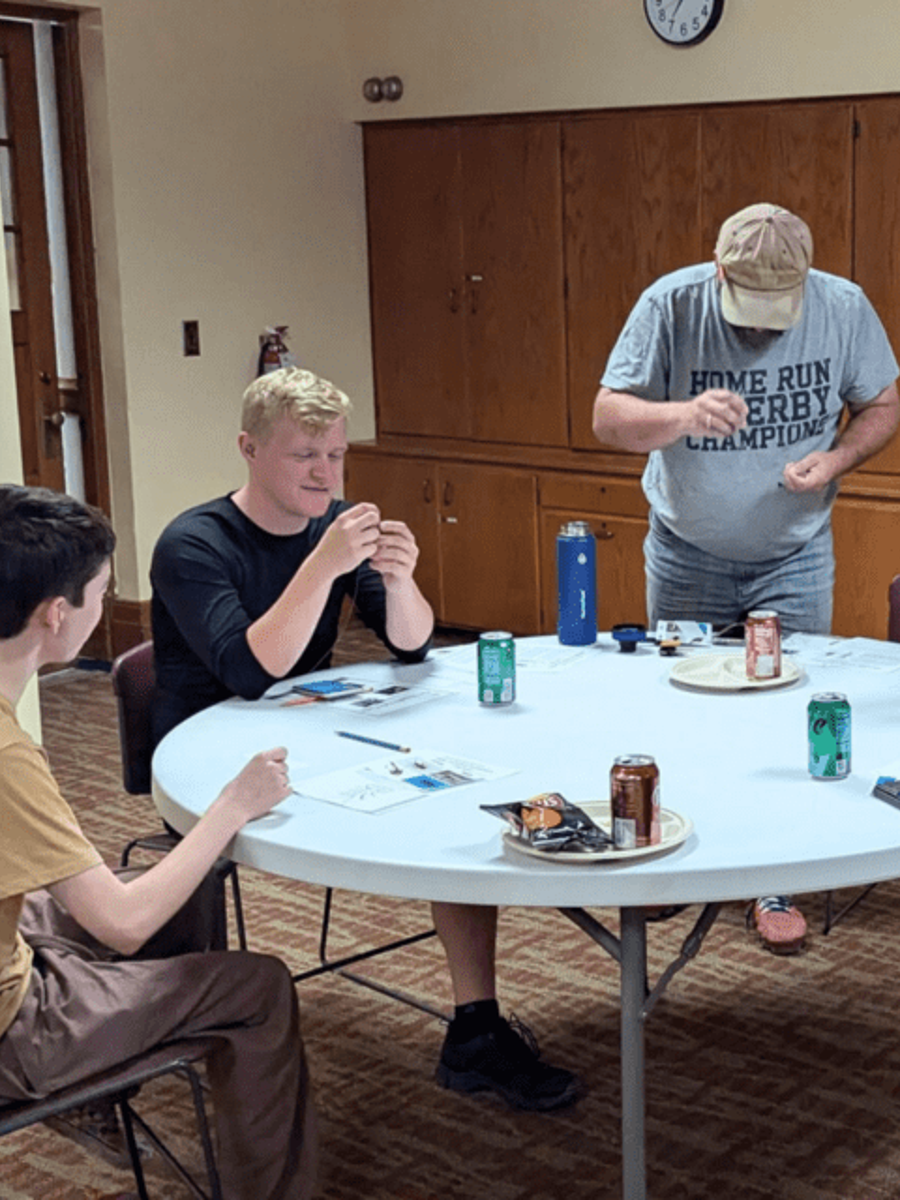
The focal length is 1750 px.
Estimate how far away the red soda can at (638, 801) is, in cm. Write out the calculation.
Edges: (634, 754), (636, 848)
Physical size ~ 11.6 cm
Apparent size = sqrt((636 - 634)**2 + (848 - 754)**2) = 94 px
Depth = focal length * physical size / apparent size = 1750 * 11.6 / 94 = 216.0 cm
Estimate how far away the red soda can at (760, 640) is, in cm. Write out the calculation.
Edges: (763, 610), (762, 679)
Physical size ~ 11.9 cm
Apparent size = sqrt((763 - 762)**2 + (679 - 610)**2) = 69 px
Depth = focal length * physical size / apparent size = 1750 * 11.9 / 69 = 301.8 cm
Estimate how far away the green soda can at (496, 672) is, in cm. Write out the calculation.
Edges: (496, 630), (497, 704)
Physical size ~ 12.3 cm
Apparent size = sqrt((497 - 496)**2 + (704 - 630)**2) = 74 px
Depth = focal length * physical size / apparent size = 1750 * 12.3 / 74 = 290.9 cm
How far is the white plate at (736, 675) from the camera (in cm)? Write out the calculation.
Edges: (669, 673), (805, 673)
Physical size ~ 23.7 cm
Apparent size = 805 - 669 = 136 px
Depth = focal length * physical size / apparent size = 1750 * 23.7 / 136 = 305.0 cm
